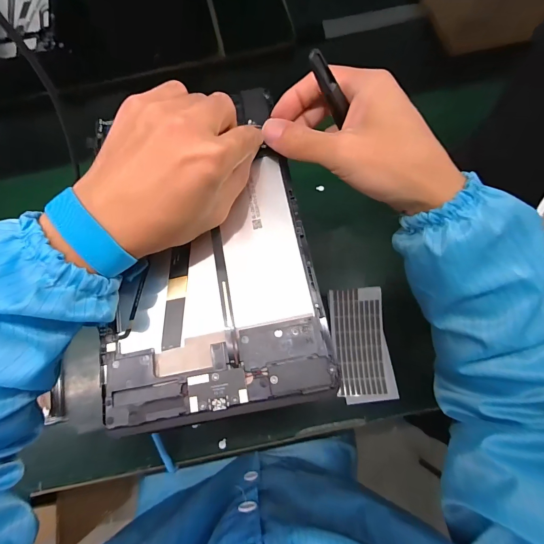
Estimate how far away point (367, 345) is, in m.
0.427
